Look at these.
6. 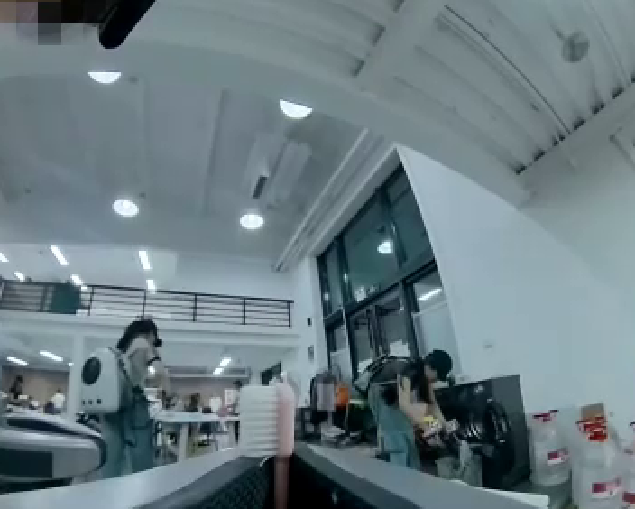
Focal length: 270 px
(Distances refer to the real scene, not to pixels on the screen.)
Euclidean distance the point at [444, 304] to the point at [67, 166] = 7.5 metres.
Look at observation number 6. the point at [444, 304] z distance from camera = 3.5 metres.
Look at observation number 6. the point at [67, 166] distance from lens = 4.4 metres.
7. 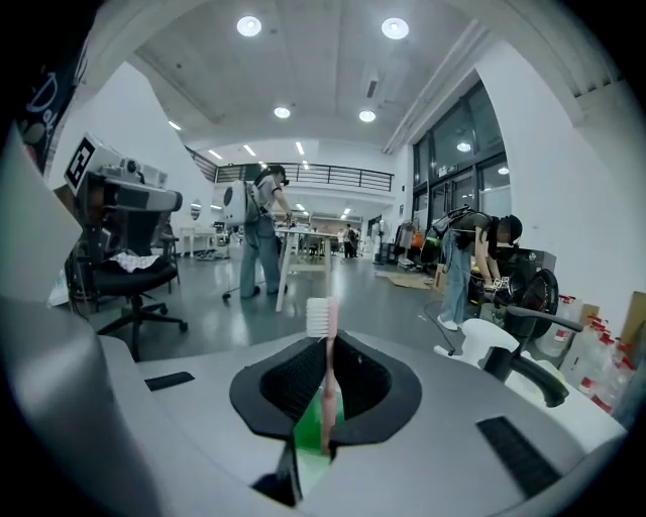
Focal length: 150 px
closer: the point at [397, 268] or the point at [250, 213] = The point at [250, 213].
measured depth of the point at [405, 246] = 4.3 metres.
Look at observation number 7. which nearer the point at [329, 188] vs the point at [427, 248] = The point at [427, 248].
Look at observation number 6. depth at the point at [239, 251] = 7.3 metres.
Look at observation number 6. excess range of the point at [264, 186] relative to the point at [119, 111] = 1.6 metres.
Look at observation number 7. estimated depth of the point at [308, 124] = 4.6 metres.
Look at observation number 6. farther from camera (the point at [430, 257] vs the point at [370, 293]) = The point at [370, 293].
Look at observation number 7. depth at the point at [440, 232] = 1.4 metres.
